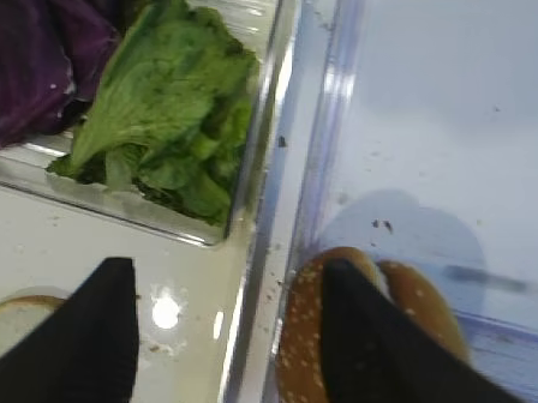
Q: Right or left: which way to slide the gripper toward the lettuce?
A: left
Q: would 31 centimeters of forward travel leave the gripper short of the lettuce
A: No
